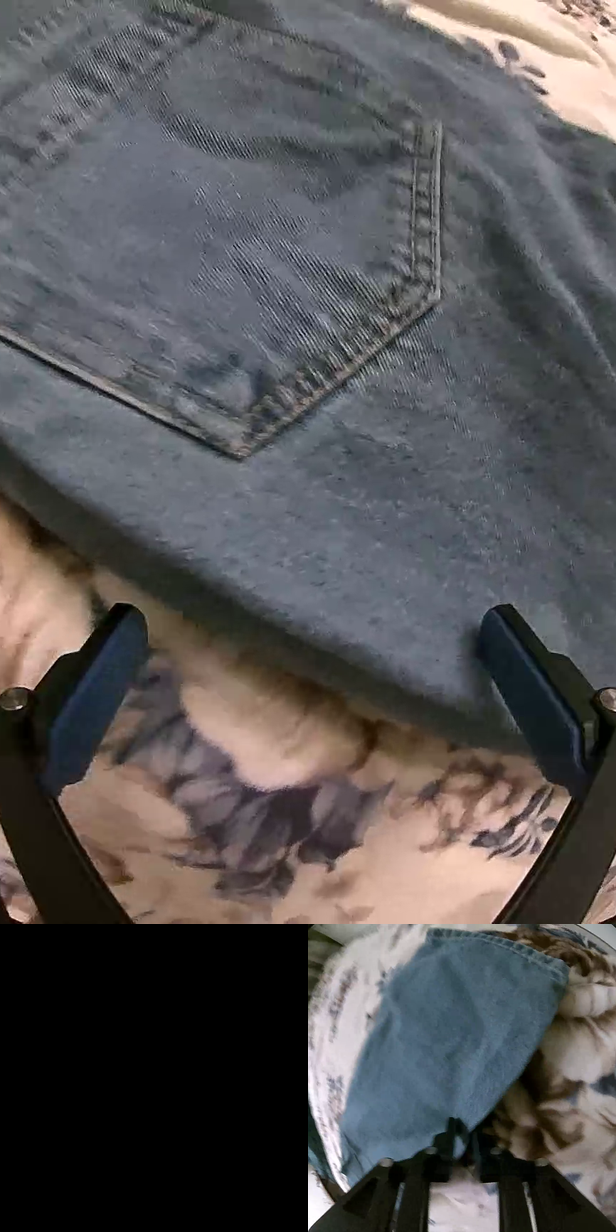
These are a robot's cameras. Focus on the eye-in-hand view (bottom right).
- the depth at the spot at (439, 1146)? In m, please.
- Approximately 0.08 m.
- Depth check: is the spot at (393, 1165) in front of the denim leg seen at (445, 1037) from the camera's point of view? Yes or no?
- Yes
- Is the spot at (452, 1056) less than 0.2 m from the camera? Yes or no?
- Yes
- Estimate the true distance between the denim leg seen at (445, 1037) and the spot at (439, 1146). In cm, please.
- Close to 8 cm.
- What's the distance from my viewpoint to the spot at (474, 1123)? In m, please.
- That's 0.10 m.
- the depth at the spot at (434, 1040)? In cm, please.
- That's 11 cm.
